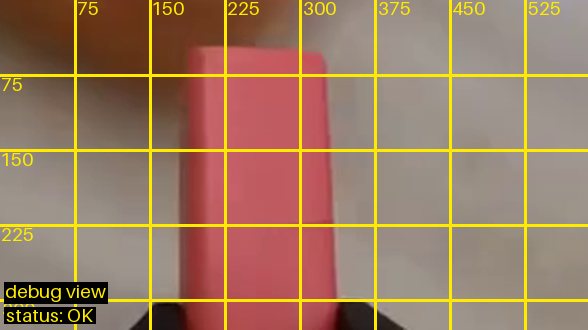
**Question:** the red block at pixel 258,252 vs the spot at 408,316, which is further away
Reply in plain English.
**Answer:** The spot at 408,316, it's more distant.

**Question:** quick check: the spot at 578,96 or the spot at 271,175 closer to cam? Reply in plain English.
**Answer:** The spot at 271,175 is closest.

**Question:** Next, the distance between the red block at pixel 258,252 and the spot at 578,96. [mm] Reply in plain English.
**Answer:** Somewhere around 232 mm.

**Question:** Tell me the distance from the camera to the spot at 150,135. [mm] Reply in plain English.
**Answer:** It's roughly 219 mm from the lens.

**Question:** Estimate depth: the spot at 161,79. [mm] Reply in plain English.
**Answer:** Its depth is about 210 mm.

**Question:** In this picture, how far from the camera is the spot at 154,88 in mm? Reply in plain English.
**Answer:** Around 215 mm.

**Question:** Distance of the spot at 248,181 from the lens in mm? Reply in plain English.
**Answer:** 100 mm from the camera.

